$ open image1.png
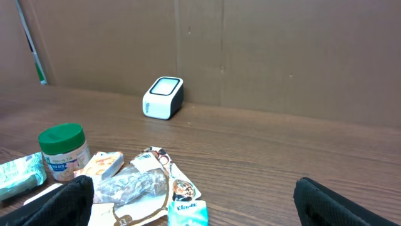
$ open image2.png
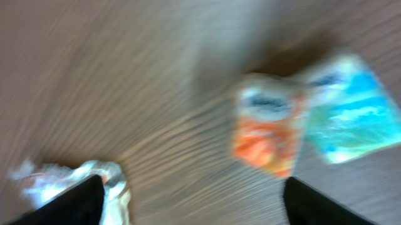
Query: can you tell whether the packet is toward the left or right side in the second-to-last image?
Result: Left
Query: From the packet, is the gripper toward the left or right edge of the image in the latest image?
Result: Left
